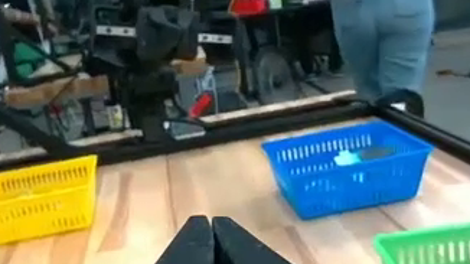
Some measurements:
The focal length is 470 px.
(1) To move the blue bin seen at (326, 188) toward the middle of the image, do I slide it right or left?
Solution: left
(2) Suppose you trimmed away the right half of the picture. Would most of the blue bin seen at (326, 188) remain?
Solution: no
